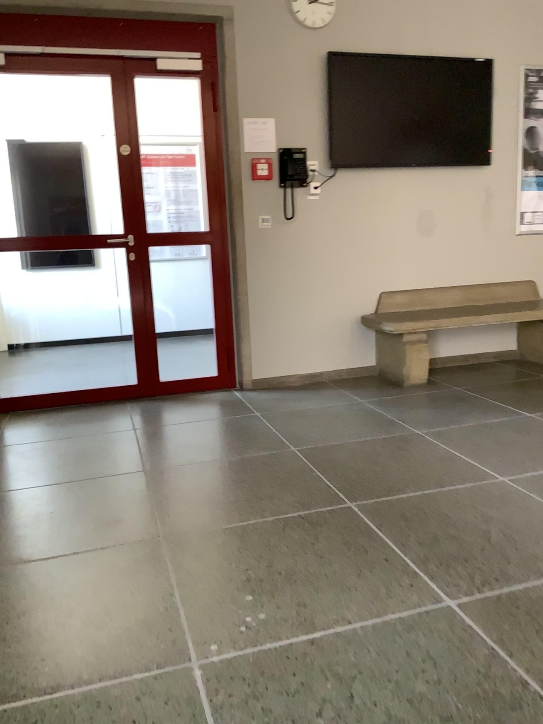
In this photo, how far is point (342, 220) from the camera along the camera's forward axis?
427 cm

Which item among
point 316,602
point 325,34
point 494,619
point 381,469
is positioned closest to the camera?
point 494,619

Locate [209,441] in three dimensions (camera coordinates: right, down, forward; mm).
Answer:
(-316, 452, 3125)

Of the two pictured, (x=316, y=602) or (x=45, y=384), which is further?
(x=45, y=384)

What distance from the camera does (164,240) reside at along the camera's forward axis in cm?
412

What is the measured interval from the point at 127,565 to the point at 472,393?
8.60 feet

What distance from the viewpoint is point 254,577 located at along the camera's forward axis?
1.84 meters

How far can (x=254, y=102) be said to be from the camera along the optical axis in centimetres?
397

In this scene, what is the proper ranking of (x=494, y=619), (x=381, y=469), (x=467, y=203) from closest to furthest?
(x=494, y=619) < (x=381, y=469) < (x=467, y=203)

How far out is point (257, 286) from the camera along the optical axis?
13.7ft

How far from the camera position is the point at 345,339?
443 cm

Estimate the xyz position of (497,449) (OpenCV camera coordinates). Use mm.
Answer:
(1069, 450, 2832)

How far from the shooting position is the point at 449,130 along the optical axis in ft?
14.2

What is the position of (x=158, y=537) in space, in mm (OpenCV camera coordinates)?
(-392, 642, 2109)

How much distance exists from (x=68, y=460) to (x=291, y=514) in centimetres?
126

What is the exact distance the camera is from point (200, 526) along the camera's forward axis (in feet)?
7.17

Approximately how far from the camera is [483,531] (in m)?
2.05

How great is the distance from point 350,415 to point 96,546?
178 cm

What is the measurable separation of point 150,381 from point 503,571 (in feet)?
9.03

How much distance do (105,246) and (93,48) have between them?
118 cm

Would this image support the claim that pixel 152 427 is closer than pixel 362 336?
Yes

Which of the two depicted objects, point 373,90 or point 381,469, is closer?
point 381,469

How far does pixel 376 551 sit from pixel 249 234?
2.64 metres
